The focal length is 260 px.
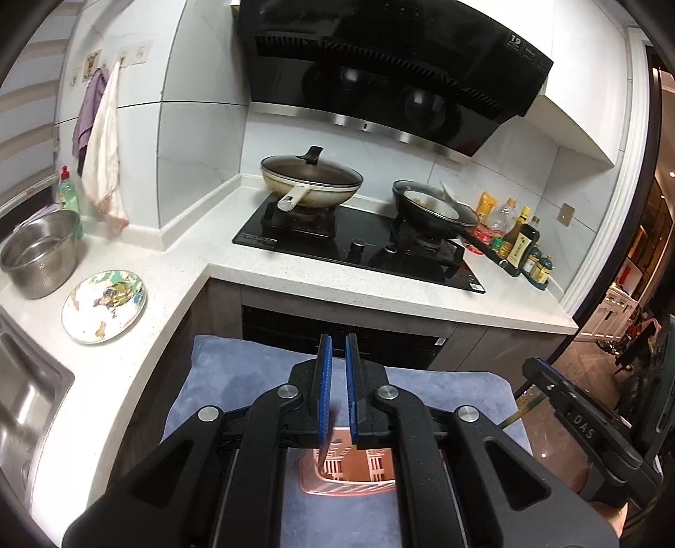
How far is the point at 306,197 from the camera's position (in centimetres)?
67.4

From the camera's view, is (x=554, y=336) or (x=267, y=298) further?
(x=554, y=336)

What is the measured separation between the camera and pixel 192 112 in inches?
18.94

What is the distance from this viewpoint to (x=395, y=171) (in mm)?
994

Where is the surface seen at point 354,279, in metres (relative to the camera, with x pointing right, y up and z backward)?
(0.039, -0.014, -0.628)

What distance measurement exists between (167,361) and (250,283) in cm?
26.3

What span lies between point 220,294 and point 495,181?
1192 mm

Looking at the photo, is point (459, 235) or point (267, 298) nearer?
point (267, 298)

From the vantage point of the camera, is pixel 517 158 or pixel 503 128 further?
pixel 517 158

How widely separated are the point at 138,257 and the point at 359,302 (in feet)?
1.814

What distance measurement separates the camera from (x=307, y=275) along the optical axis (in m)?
0.599

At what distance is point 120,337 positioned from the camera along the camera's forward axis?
31.6 cm

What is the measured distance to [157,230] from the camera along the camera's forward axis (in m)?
0.509

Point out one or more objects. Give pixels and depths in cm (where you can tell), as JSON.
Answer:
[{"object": "thin dark utensil", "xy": [324, 451]}, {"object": "pink slotted utensil holder", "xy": [350, 472]}, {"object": "black pan", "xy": [435, 211]}, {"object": "blue-grey cushion", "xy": [236, 371], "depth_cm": 40.8}, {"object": "patterned plate", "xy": [103, 306]}, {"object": "white counter", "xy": [380, 291], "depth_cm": 61.2}]

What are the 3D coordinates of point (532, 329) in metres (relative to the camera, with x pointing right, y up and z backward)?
(0.654, -0.186, -0.680)

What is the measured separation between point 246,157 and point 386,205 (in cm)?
62.9

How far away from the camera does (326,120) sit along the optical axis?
2.743ft

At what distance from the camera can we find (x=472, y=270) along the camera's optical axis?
2.752 ft
